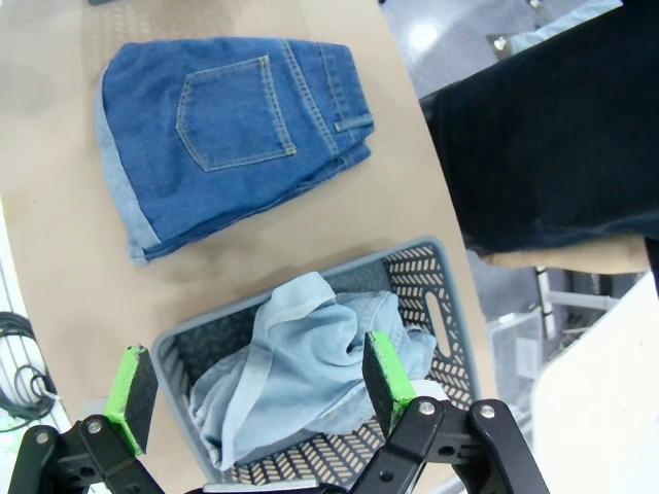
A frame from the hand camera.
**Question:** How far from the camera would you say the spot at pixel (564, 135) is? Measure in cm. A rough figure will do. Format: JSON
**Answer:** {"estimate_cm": 40}

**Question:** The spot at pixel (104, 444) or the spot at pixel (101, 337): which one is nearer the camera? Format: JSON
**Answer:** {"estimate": "spot at pixel (104, 444)"}

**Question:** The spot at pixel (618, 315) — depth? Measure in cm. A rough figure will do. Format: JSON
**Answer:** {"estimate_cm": 68}

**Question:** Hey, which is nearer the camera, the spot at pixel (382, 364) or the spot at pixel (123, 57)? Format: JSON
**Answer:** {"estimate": "spot at pixel (382, 364)"}

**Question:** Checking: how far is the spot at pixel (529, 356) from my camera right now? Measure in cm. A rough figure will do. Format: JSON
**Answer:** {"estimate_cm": 149}

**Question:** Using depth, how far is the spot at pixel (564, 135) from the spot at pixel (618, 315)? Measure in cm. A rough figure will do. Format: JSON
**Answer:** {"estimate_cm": 56}

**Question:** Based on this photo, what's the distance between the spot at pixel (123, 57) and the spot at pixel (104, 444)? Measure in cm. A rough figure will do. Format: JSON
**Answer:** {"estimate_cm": 41}

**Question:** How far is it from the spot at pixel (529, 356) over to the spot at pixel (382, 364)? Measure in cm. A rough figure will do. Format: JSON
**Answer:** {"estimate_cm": 169}

